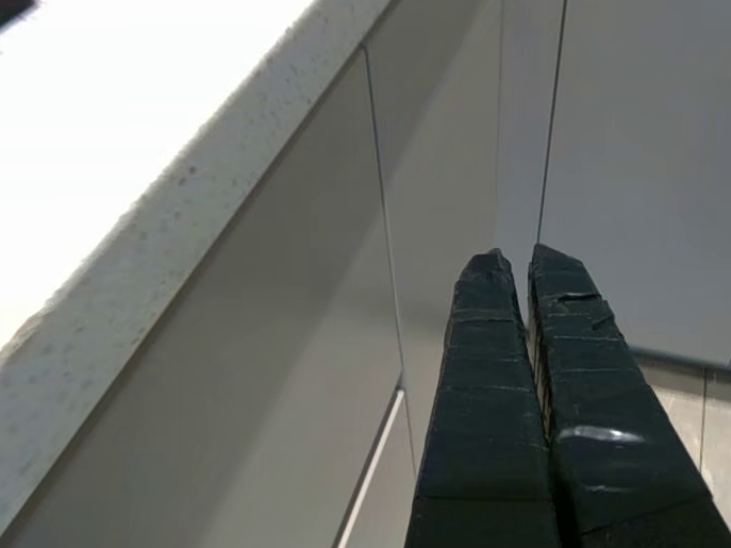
The distance between the lens and the spot at pixel x=682, y=399 is 104.0 cm.
The difference in camera distance, the spot at pixel x=269, y=459 minus the spot at pixel x=71, y=191, is 15.2 cm.
Of the spot at pixel x=717, y=407 and the spot at pixel x=99, y=363, the one farther from the camera is the spot at pixel x=717, y=407.
Ranking the spot at pixel x=700, y=408 and the spot at pixel x=61, y=66 by depth, the farther comes out as the spot at pixel x=700, y=408.
The segment joining the spot at pixel x=269, y=459 and the spot at pixel x=71, y=191 has a length of 19.4 cm.
